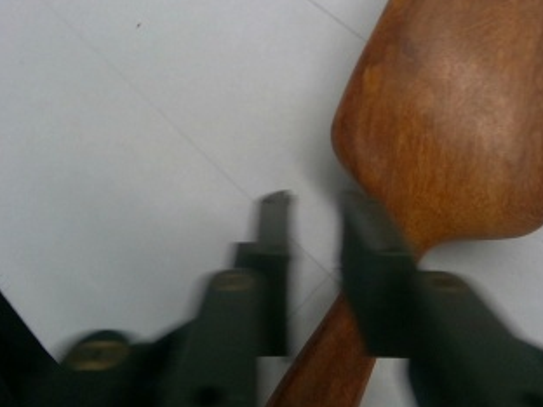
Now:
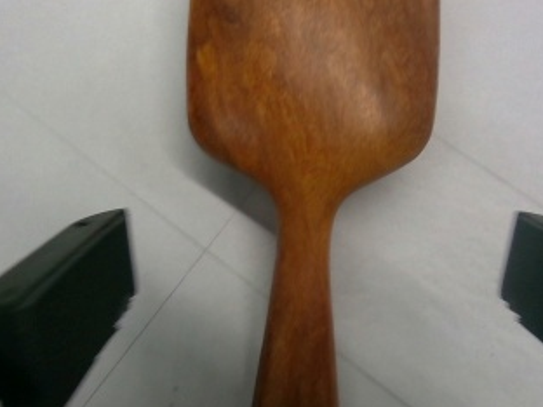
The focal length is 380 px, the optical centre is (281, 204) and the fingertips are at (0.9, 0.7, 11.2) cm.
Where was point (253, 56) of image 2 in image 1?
[414, 91]
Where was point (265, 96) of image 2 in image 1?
[409, 129]
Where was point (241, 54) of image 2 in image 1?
[404, 86]
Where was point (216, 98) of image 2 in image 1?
[366, 114]
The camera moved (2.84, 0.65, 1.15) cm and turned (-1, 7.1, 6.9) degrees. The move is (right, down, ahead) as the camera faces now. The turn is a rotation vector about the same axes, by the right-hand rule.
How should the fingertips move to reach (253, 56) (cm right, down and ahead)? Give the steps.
Match in image 1: (414, 91)
Lens distortion: small
With the camera's turn undone = (414, 91) rotated by (1, -7.1, -6.9) degrees = (349, 76)
Parallax in x = 349 - 253 = 96 px
Pixels from centre = 349 - 281 = 68 px
Depth = (focal length * move right - pixels from centre * move ahead) / parallax = (380 * 2.84 - 68 * 1.15) / 96 = (1079.2 - 78.2) / 96 = 1001 / 96 = 10.4 cm
Right of the camera = (x - centre x) * depth / focal length = (253 - 281) * 10.4 / 380 = -0.8 cm
Down from the camera = (y - centre y) * depth / focal length = (56 - 204) * 10.4 / 380 = -4.1 cm
From the fingertips = (right, down, depth) - fingertips = (-0.8, -4.1, 10.4) - (0.9, 0.7, 11.2) = (-1.7, -4.8, -0.8) cm
Between the fingers? no
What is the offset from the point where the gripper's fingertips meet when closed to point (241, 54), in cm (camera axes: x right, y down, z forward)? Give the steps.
Match in image 1: (404, 86)
Lens distortion: small
With the camera's turn undone = (404, 86) rotated by (1, -7.1, -6.9) degrees = (339, 71)
Parallax in x = 339 - 241 = 98 px
Pixels from centre = 339 - 281 = 58 px
Depth = (focal length * move right - pixels from centre * move ahead) / parallax = (380 * 2.84 - 58 * 1.15) / 98 = (1079.2 - 66.7) / 98 = 1012.5 / 98 = 10.3 cm
Right of the camera = (x - centre x) * depth / focal length = (241 - 281) * 10.3 / 380 = -1.1 cm
Down from the camera = (y - centre y) * depth / focal length = (54 - 204) * 10.3 / 380 = -4.1 cm
From the fingertips = (right, down, depth) - fingertips = (-1.1, -4.1, 10.3) - (0.9, 0.7, 11.2) = (-2.0, -4.8, -0.9) cm
Between the fingers? no
